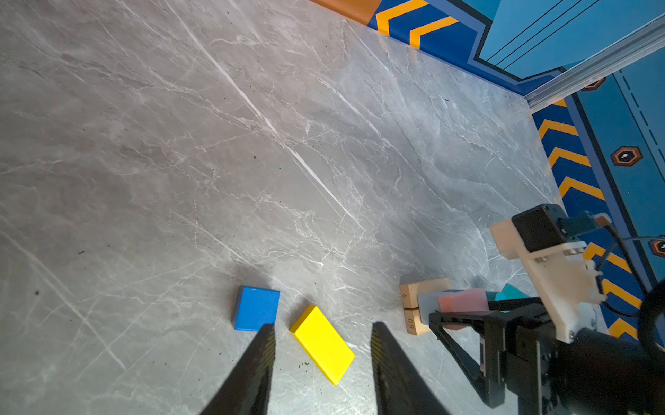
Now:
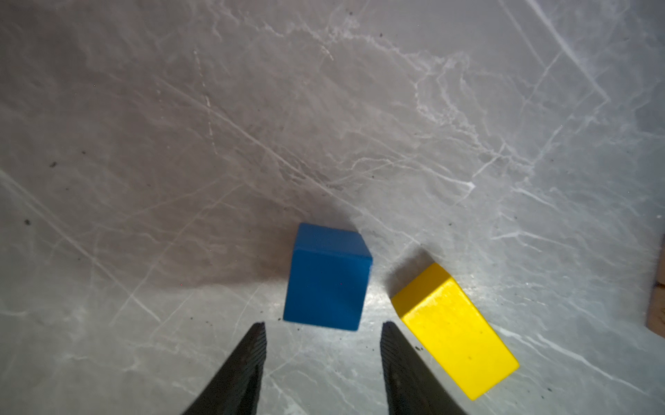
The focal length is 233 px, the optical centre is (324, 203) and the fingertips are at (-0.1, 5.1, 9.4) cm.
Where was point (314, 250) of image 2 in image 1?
[252, 298]
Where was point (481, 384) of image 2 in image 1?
[339, 373]
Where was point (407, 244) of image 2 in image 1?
[296, 295]
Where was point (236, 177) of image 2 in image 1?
[205, 260]
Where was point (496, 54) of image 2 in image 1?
[324, 212]
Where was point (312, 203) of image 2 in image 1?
[247, 274]
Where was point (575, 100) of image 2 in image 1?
[354, 230]
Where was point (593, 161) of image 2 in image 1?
[366, 253]
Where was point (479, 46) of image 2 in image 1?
[318, 209]
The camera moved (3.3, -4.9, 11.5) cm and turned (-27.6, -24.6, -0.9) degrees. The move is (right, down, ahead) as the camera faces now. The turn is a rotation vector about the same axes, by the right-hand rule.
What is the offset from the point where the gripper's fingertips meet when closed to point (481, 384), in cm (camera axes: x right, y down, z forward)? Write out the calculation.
In image 1: (339, 373)
Lens distortion: small
Corrected for the turn = (339, 373) rotated by (27.6, 24.6, 0.9) degrees = (435, 247)
Disparity in y = 247 − 384 = -137 px
Pixels from centre = 247 − 203 = 44 px
Depth = (focal length × move down − pixels from centre × move ahead) ÷ disparity = (233 × (-4.9) − 44 × 11.5) ÷ (-137) = (-1141.7 − 506) ÷ (-137) = -1647.7 ÷ (-137) = 12.0 cm
Right of the camera ≈ 8.1 cm
Down from the camera ≈ 8.8 cm
Offset = (right, down, depth) − fingertips = (8.1, 8.8, 12.0) − (-0.1, 5.1, 9.4) = (8.2, 3.7, 2.6) cm
Between the fingers? no
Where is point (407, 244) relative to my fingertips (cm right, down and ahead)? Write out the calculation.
In image 1: (296, 295)
Lens distortion: small, but non-square pixels can throw off triangulation
Depth ≈ 11.7 cm
Right of the camera ≈ 4.2 cm
Down from the camera ≈ 1.9 cm
Offset = (right, down, depth) − fingertips = (4.2, 1.9, 11.7) − (-0.1, 5.1, 9.4) = (4.3, -3.2, 2.3) cm
Between the fingers? no
